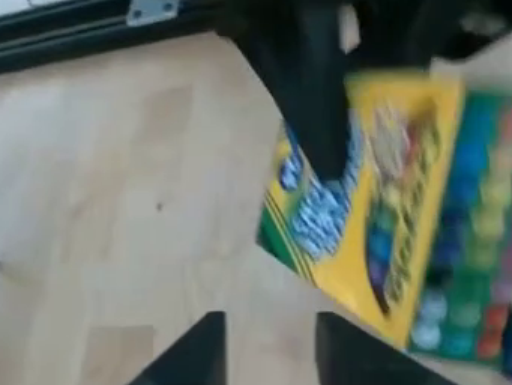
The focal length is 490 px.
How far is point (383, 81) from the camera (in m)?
0.15
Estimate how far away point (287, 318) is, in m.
0.28
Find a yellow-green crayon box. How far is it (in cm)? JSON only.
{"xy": [347, 229], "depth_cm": 15.4}
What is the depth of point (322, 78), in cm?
16.4
